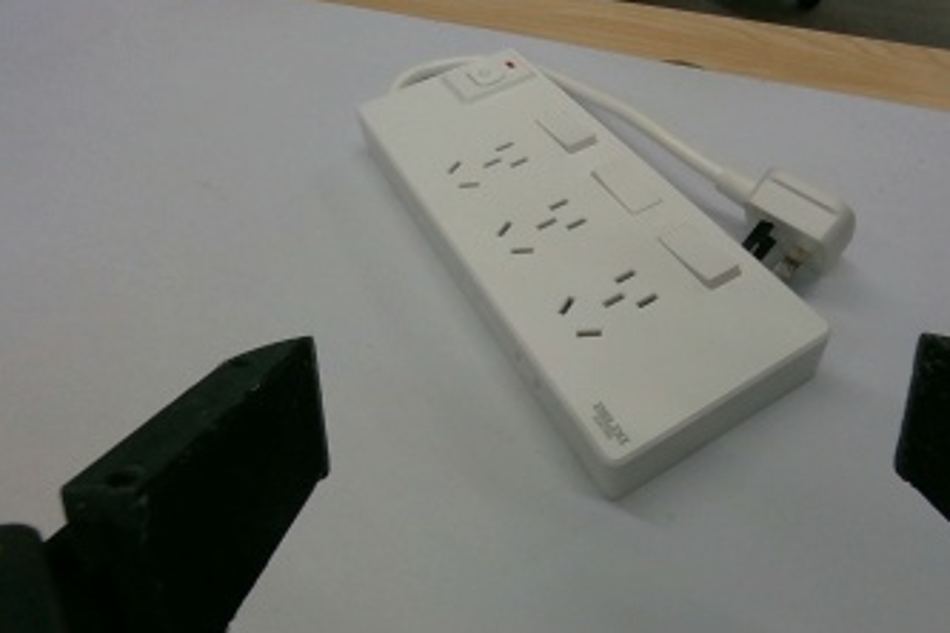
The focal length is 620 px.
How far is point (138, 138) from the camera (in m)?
0.330
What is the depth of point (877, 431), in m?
0.198
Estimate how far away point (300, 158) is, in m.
0.308
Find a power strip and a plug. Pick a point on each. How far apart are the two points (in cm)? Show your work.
Power strip: at (654, 332), depth ≈ 19.7 cm
Plug: at (803, 218), depth ≈ 21.3 cm
Difference in the image plane ≈ 6.6 cm
Depth difference = 21.3 − 19.7 = 1.6 cm
Distance = √(difference in the image plane² + depth difference²) = √(6.6² + 1.6²) = 6.8 cm
